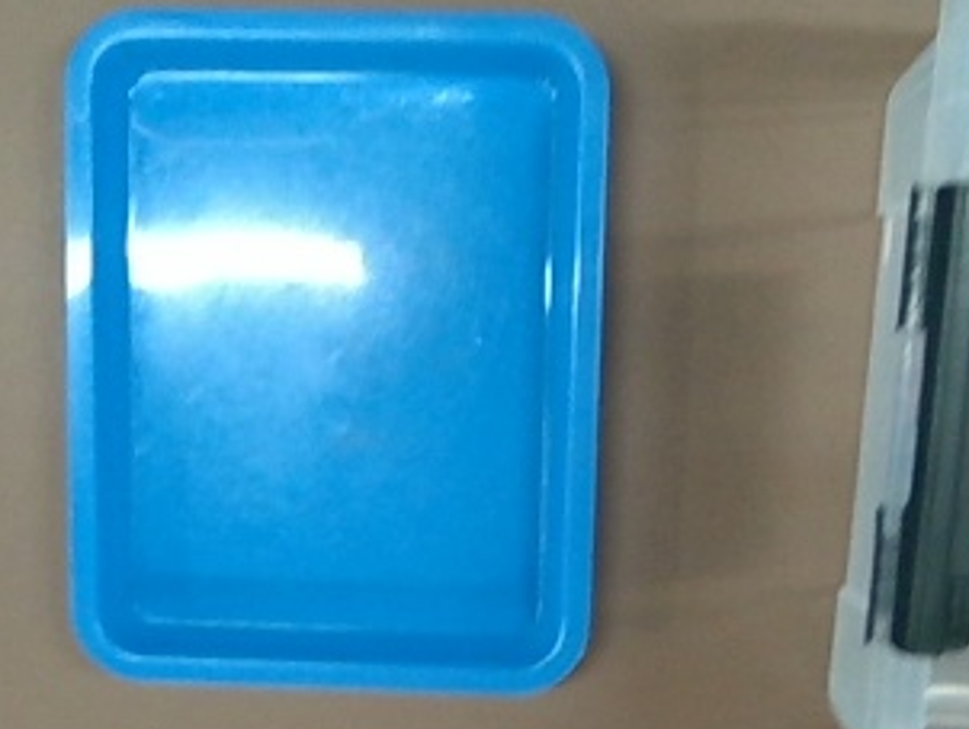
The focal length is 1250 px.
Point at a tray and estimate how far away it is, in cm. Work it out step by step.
Position in the image: (335, 345)
Endpoints: (329, 686), (339, 15)
Size in pixels = √((339 − 329)² + (686 − 15)²) = 671 px
Actual size ≈ 32.8 cm
Depth = focal length × actual size ÷ size in pixels = 1250 × 32.8 ÷ 671 = 61.1 cm
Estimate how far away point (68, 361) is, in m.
0.618
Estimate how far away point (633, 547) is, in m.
0.645
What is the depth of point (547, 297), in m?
0.630
